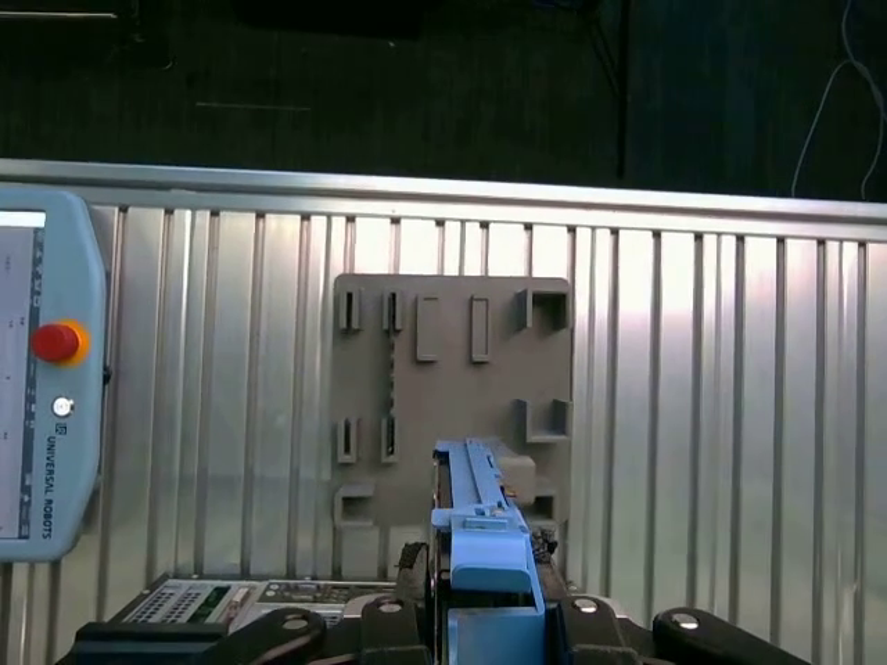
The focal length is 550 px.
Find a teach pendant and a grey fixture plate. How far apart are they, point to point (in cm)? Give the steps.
Teach pendant: at (43, 402), depth ≈ 42.5 cm
Grey fixture plate: at (449, 402), depth ≈ 47.6 cm
Offset across the image ≈ 31.8 cm
Depth offset = 47.6 − 42.5 = 5.1 cm
Total distance = √(offset across the image² + depth offset²) = √(31.8² + 5.1²) = 32.2 cm
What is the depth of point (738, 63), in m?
1.353
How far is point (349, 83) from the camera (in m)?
1.294
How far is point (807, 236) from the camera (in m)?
0.508
